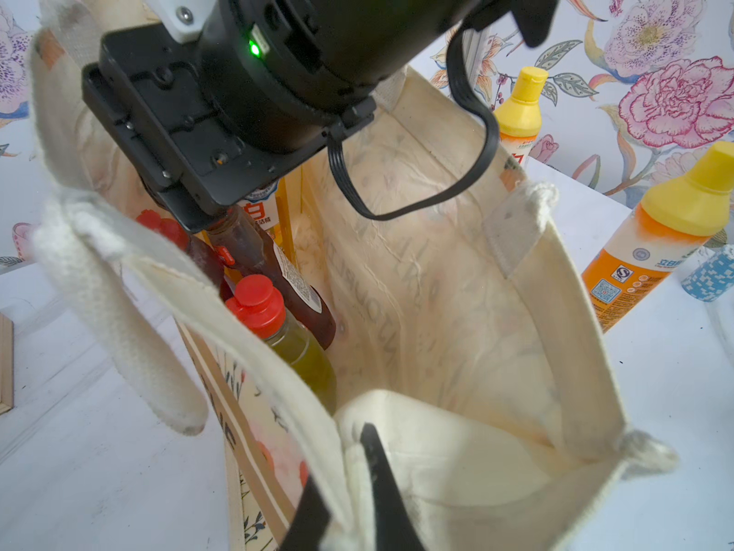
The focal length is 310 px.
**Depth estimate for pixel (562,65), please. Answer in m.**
Around 0.631 meters

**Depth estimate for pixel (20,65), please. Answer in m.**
Around 0.337 meters

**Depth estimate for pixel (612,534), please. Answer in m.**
Around 0.282 meters

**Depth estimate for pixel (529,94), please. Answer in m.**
Around 0.327 meters

